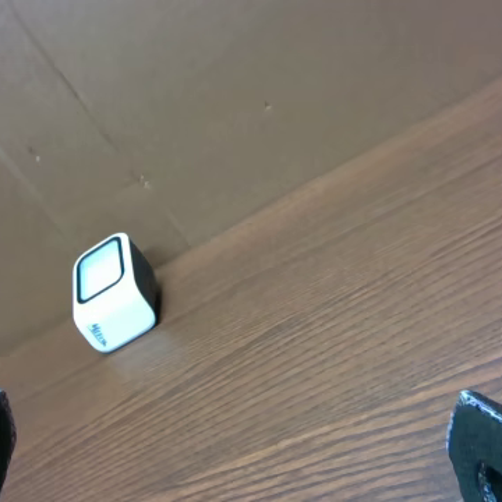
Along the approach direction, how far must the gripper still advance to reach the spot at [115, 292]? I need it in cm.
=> 37.9
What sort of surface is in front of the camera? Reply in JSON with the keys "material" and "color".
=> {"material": "wood grain", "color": "brown"}
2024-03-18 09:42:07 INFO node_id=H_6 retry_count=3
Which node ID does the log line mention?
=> H_6
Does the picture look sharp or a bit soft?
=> A bit soft
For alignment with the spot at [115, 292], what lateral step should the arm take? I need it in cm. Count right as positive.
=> -13.3
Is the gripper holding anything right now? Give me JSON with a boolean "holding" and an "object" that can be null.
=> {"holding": false, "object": null}
